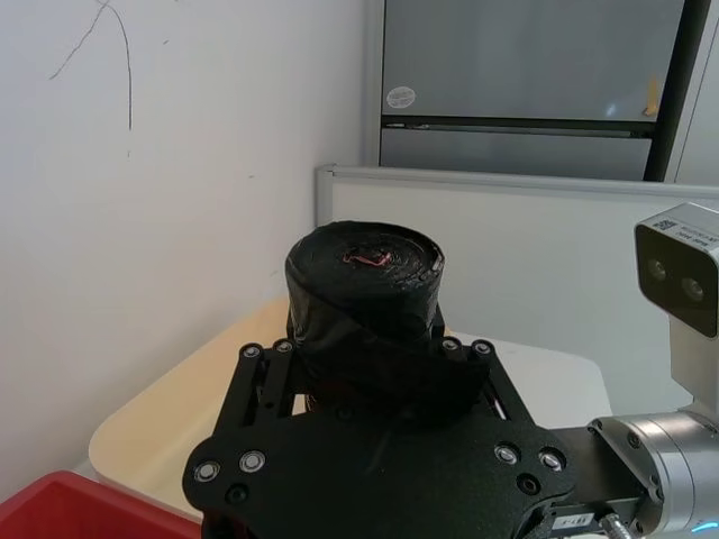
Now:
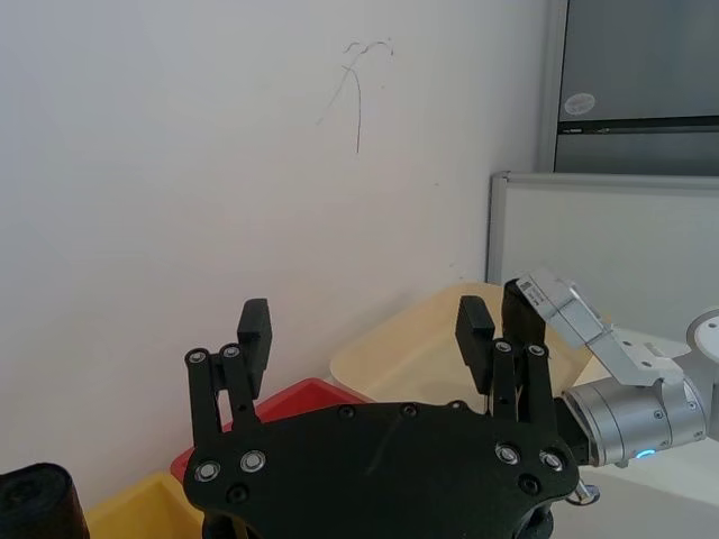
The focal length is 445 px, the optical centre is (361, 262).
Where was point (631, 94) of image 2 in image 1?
[447, 92]
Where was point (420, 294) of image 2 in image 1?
[238, 311]
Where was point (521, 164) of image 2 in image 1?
[348, 158]
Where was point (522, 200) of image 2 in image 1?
[350, 196]
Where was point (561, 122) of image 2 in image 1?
[384, 116]
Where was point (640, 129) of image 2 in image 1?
[456, 127]
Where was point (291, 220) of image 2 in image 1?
[10, 227]
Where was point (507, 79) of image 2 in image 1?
[328, 62]
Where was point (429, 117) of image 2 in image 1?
[236, 93]
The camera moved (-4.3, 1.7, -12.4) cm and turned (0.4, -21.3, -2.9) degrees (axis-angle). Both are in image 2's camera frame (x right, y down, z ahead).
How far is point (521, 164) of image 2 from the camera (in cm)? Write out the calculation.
Match in image 1: (348, 158)
Lens distortion: small
Without the rotation = (348, 158) rotated by (-0.4, 21.3, 2.9) degrees = (525, 159)
Parallax in y = 159 - 164 = -5 px, too small to triangulate
Depth by eye ≈ 109.7 cm
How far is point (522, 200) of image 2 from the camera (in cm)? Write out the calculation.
Match in image 1: (350, 196)
Lens distortion: small
Without the rotation = (350, 196) rotated by (-0.4, 21.3, 2.9) degrees = (525, 199)
Parallax in x = 525 - 522 = 3 px, too small to triangulate
Depth by eye ≈ 94.9 cm
